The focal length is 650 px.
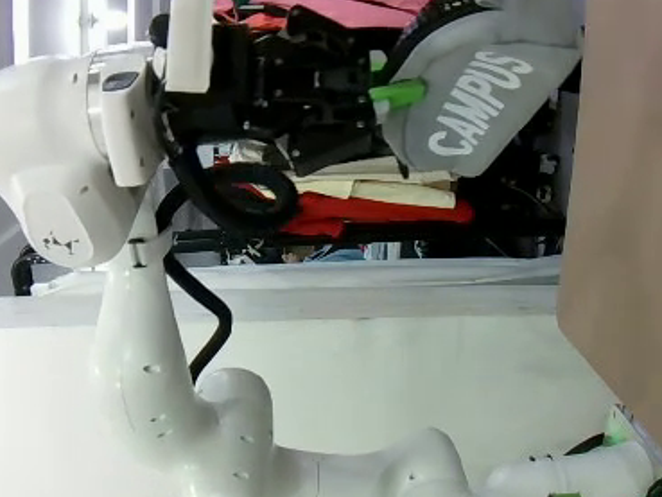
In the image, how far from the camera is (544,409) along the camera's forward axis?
192.9cm

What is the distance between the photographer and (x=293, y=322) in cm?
178.2

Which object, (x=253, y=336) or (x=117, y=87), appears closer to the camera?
(x=117, y=87)

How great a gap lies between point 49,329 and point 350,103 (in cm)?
156.7

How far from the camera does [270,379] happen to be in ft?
5.971

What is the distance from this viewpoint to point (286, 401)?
1.843 meters

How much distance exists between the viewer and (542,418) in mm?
1939

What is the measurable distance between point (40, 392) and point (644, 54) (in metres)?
1.774

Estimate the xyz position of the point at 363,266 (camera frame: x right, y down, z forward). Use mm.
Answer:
(109, 60, 2224)

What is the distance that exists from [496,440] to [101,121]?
5.957ft

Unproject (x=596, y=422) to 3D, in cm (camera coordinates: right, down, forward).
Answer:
(87.6, 56.0, 197.6)

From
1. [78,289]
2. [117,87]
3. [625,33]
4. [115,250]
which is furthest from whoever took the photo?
[78,289]

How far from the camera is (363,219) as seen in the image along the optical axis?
206.5 centimetres

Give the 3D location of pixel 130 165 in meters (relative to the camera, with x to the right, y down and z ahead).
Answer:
(-0.126, -0.054, 0.397)

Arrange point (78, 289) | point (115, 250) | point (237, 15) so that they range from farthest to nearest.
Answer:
1. point (78, 289)
2. point (237, 15)
3. point (115, 250)

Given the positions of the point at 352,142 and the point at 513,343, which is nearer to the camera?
the point at 352,142

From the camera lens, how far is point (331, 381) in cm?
183.3

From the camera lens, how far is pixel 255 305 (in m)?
1.883

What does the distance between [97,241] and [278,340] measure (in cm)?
133.4

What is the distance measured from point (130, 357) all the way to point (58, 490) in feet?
5.368

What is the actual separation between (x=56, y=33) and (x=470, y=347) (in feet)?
8.942

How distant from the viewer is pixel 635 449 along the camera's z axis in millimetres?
897
